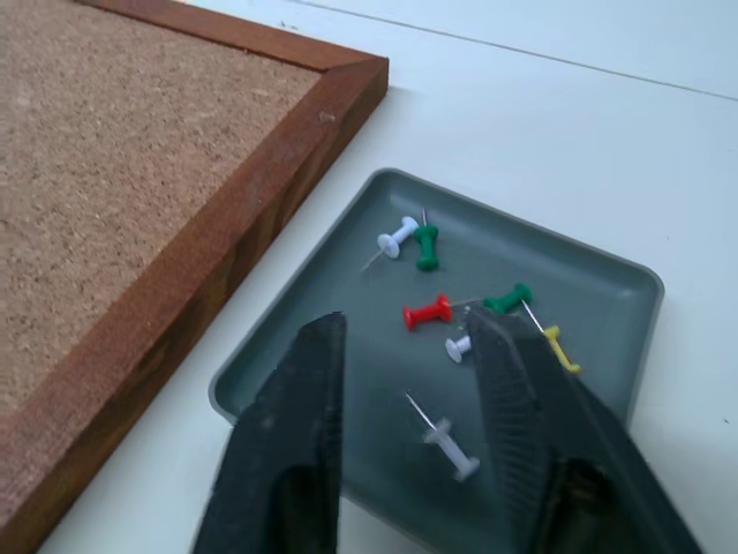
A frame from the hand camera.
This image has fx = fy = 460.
The camera is separated from the red pushpin near (429, 314) by 13.8 cm.
Measured point to point, the red pushpin near (429, 314) and pixel (512, 386) are 6.6 cm apart.
Of pixel (512, 386) and pixel (38, 332), the one nearer the lens is pixel (512, 386).
The real-world distance between pixel (51, 390) and pixel (620, 82) is approximately 25.5 cm.
The depth of pixel (620, 82) is 21.5 cm.
The real-world distance between pixel (29, 177) and pixel (96, 289) is approximately 5.6 cm.
